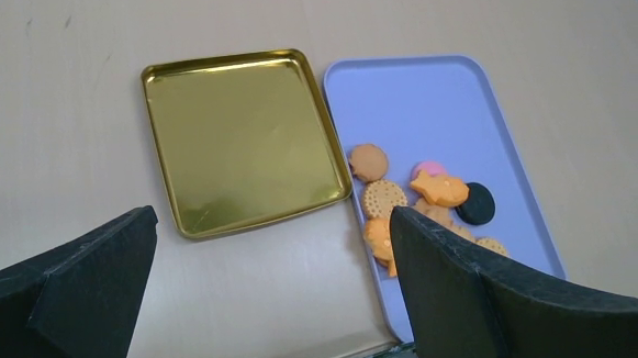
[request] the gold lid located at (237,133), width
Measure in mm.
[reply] About 176 millimetres.
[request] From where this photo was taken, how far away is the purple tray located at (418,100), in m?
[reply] Its depth is about 0.497 metres.
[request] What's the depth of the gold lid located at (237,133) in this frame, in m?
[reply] I'd estimate 0.422 metres.
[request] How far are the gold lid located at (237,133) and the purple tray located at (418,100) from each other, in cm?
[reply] Approximately 21.9 centimetres.
